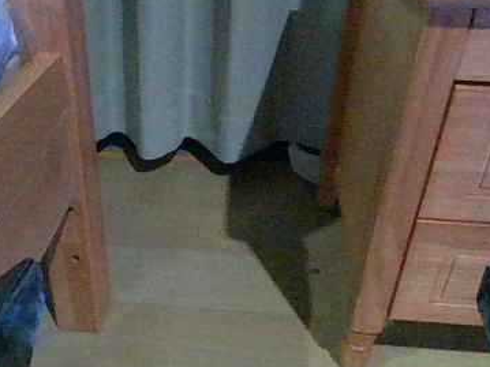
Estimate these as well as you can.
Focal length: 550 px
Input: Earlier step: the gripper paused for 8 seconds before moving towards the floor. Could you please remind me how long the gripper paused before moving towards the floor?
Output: 8 seconds
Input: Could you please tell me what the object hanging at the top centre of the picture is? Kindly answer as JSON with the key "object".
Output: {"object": "curtain"}
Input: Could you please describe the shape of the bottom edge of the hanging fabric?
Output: Wavy, with a dark border
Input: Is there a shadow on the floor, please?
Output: Yes, there is a dark shadow on the floor.
Input: In the approach direction, what's the distance between the fingertips and the nightstand seen at (416, 122) in cm?
Output: 35.2 centimetres.
Input: How much lateral travel brings the tool tip in line with the nightstand seen at (416, 122) in cm?
Output: Right by 17.2 centimetres.
